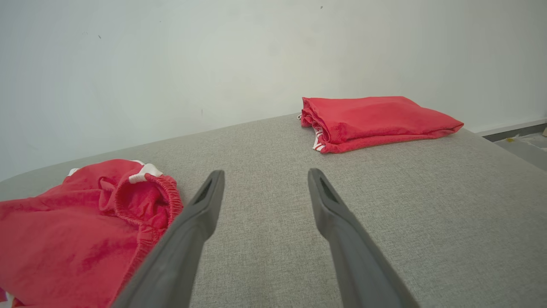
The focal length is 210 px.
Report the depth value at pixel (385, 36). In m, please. 0.574m.
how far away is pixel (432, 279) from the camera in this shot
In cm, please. 15.6cm.
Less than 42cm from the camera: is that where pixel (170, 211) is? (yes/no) Yes.
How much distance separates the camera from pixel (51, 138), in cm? 63.3cm.
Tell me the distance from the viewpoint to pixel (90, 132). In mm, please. 636mm.
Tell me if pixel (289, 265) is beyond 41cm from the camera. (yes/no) No.
